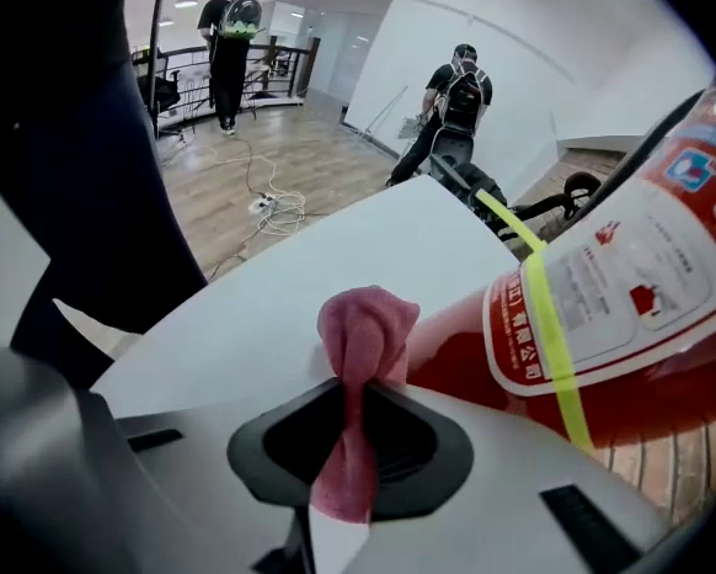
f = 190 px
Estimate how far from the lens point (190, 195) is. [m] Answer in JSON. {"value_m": 1.004}
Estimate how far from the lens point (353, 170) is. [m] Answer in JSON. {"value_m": 1.719}
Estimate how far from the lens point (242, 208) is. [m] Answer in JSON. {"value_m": 1.095}
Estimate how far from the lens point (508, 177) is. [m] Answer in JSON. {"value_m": 1.563}
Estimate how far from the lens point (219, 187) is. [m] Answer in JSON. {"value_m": 1.109}
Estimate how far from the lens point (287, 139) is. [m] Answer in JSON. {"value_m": 1.649}
